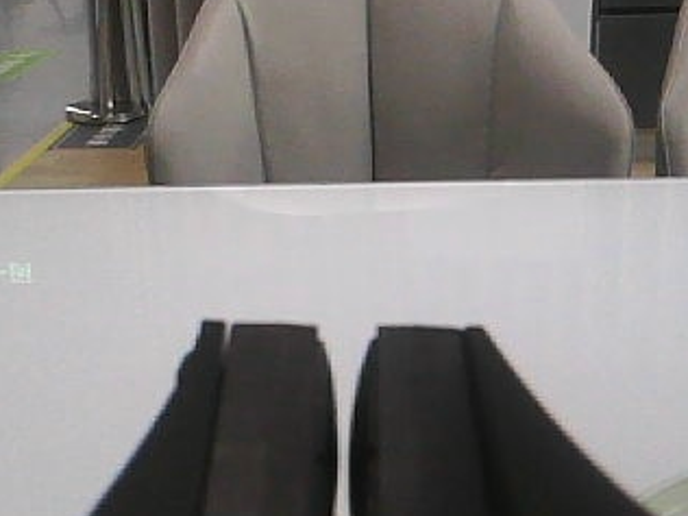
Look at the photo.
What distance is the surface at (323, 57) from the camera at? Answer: 1.144 m
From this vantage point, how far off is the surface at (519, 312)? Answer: 0.649 m
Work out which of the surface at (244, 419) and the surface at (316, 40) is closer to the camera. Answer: the surface at (244, 419)
